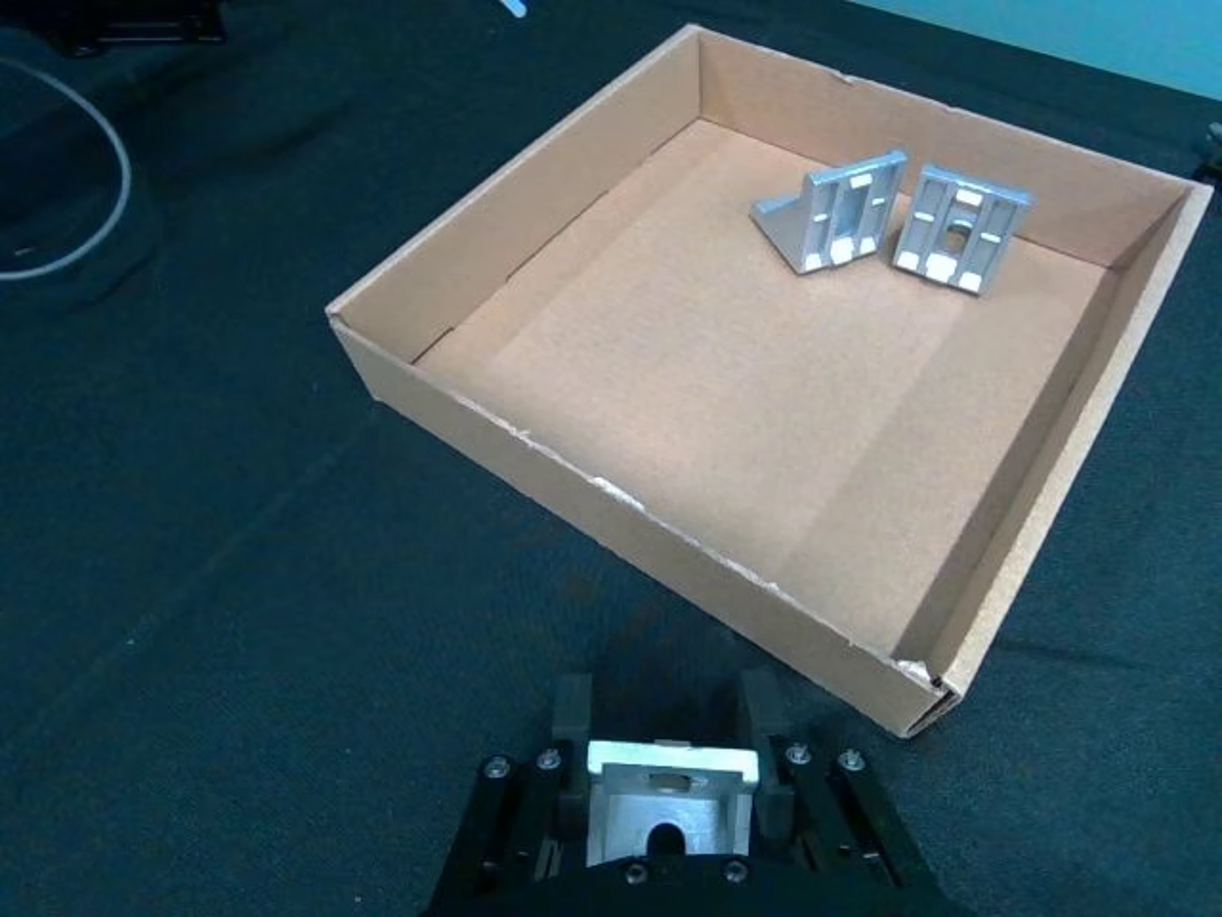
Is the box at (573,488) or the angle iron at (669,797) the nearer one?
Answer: the angle iron
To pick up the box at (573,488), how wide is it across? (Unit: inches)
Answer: 7.9 in
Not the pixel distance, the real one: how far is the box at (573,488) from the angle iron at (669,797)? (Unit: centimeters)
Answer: 8.1 cm
